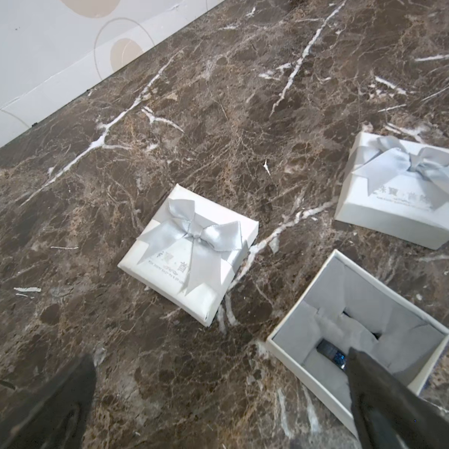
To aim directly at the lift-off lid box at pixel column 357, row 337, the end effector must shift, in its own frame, down.
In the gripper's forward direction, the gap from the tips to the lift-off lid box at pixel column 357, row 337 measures 4cm.
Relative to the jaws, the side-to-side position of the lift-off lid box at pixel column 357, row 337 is 8cm right.
